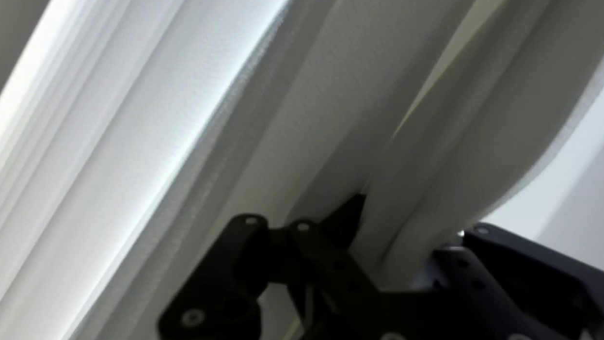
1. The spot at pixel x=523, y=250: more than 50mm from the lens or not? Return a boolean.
True
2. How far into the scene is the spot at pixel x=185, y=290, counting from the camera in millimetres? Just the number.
91
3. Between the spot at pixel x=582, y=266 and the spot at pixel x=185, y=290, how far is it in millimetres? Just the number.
112
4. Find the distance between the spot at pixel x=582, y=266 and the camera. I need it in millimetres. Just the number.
103
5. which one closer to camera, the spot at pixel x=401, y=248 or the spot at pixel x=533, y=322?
spot at pixel x=533, y=322
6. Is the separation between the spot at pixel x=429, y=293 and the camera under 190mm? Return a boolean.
True
